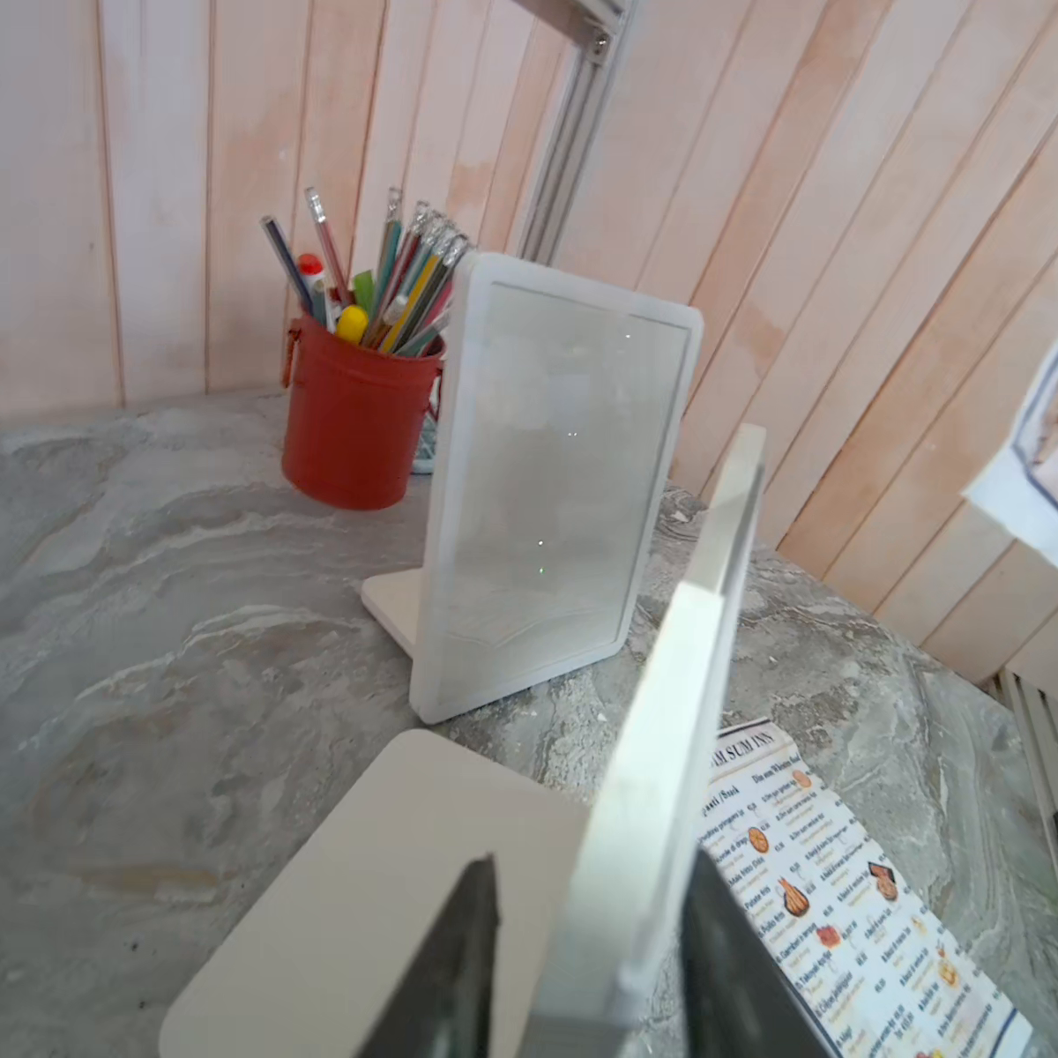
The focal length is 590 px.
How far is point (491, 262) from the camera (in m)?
0.239
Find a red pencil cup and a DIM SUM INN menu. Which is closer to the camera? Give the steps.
Red pencil cup: at (359, 394), depth ≈ 38.0 cm
DIM SUM INN menu: at (894, 989), depth ≈ 31.0 cm
Depths: 31.0 < 38.0
Closer to the camera: DIM SUM INN menu
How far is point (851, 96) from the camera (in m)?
0.597
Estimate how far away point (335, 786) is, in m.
0.274
